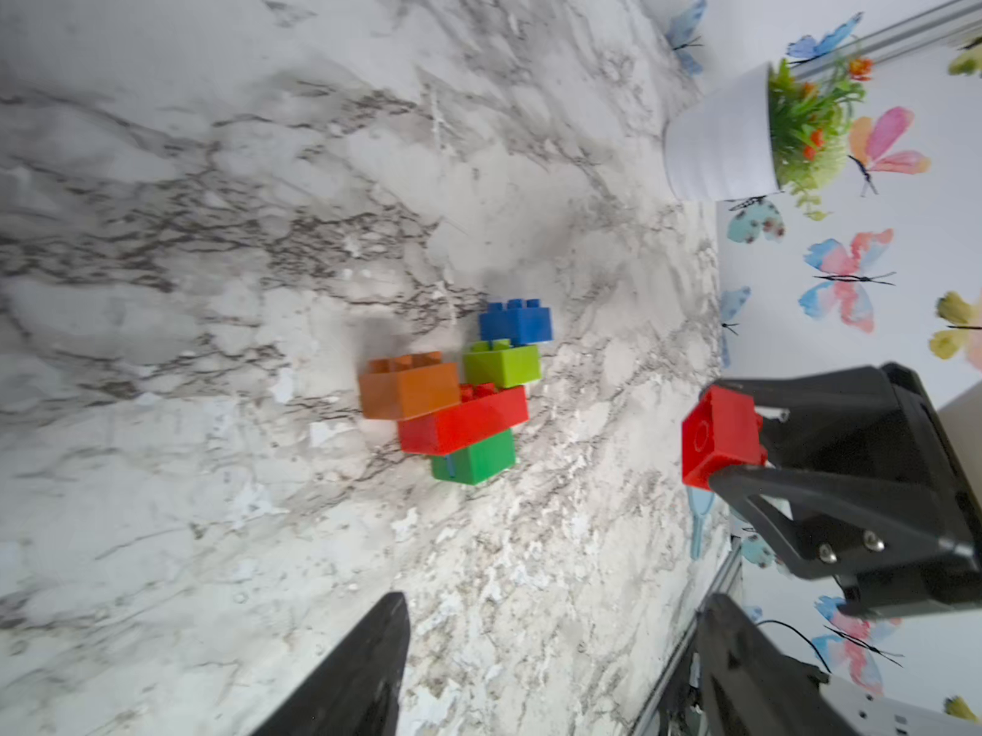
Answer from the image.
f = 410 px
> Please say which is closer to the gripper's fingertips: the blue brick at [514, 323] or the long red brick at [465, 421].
the long red brick
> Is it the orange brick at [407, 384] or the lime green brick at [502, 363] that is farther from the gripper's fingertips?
the lime green brick
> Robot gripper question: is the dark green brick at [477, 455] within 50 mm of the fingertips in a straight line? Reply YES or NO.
NO
